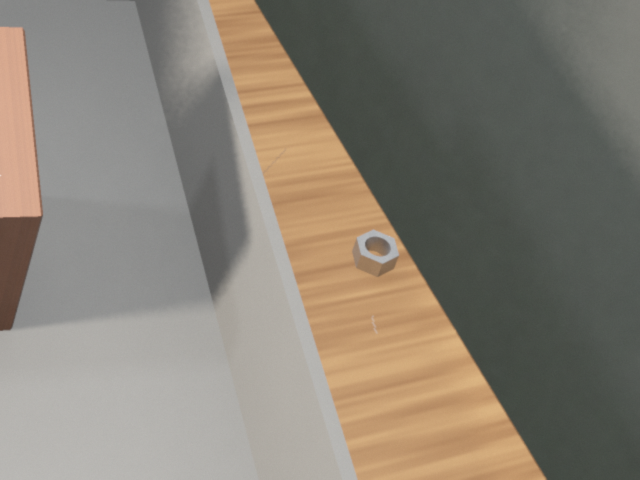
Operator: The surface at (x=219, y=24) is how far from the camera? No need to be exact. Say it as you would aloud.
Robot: Six hundred fifty-nine millimetres.
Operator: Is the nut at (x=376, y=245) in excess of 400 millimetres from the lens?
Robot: Yes.
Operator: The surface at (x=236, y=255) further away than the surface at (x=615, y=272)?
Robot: No.
